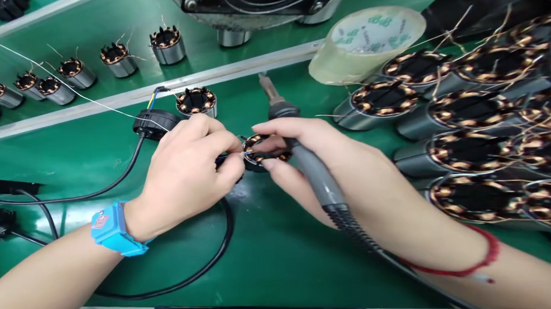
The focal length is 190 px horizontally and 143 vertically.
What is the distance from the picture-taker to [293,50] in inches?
14.28

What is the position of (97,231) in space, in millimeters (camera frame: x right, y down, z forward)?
(-121, 76, 93)

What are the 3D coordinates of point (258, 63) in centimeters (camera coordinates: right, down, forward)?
(-2.8, -18.3, 33.6)

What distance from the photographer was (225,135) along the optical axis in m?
0.155

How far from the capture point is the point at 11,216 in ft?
0.437

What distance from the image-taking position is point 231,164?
16.6 cm

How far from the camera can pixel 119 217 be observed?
0.355ft

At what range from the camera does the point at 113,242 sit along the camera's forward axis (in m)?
0.097

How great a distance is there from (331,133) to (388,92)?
16.8 centimetres

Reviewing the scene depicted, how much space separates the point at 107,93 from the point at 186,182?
36.5 cm

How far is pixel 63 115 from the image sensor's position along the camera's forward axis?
0.775ft

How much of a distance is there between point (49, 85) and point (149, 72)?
0.192m

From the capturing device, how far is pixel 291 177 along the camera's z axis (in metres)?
0.170

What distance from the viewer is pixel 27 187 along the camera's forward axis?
162 mm

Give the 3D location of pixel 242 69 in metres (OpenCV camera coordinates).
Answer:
(-0.050, -0.173, 0.324)
